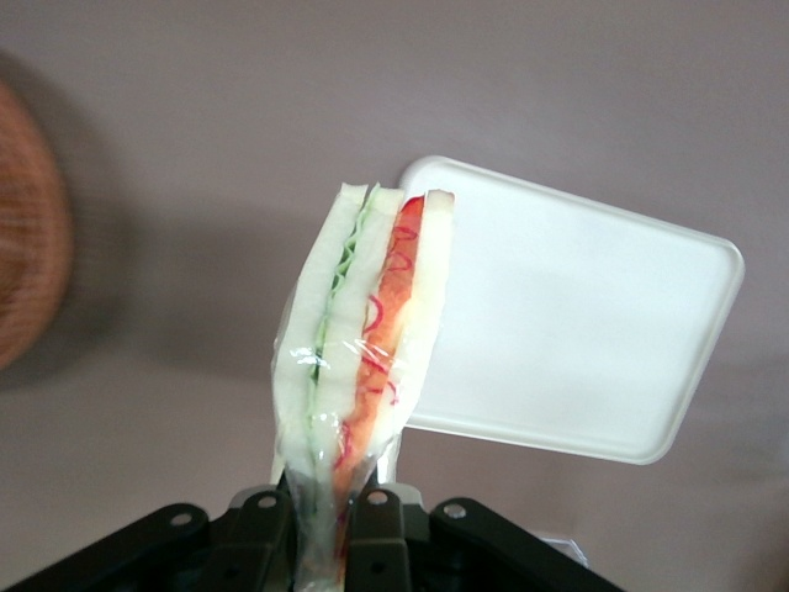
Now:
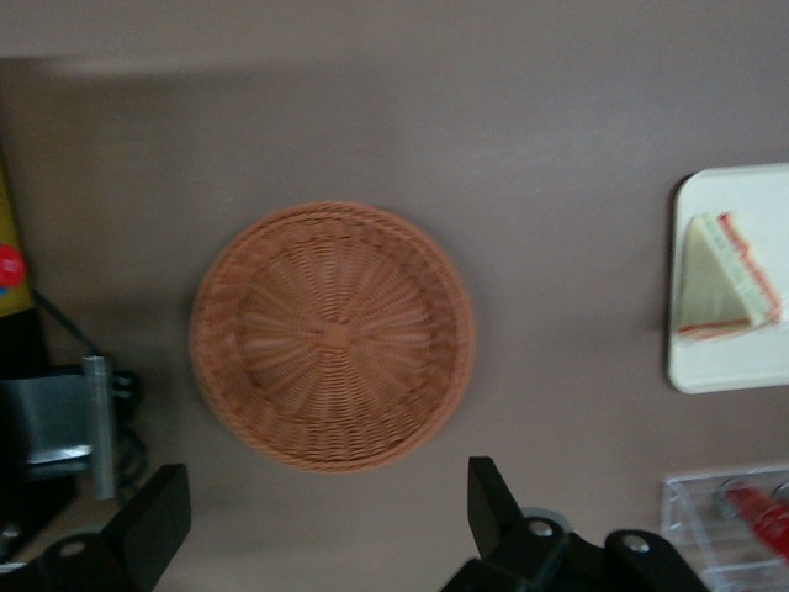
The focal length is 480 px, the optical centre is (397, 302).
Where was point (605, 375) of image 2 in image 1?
hidden
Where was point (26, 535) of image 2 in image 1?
out of view
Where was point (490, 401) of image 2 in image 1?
[122, 364]
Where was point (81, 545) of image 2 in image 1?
on the gripper
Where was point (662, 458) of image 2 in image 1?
hidden
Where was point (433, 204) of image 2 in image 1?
[88, 81]
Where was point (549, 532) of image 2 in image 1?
on the gripper
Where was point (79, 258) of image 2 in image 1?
out of view
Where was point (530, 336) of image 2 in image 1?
[192, 298]
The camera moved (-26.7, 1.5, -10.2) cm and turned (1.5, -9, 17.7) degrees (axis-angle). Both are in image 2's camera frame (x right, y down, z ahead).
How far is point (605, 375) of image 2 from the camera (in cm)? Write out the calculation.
Match in image 1: hidden, so can't triangulate
Depth ≈ 58.1 cm
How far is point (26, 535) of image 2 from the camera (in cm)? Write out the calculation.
Match in image 1: out of view, so can't triangulate
Depth ≈ 48.9 cm
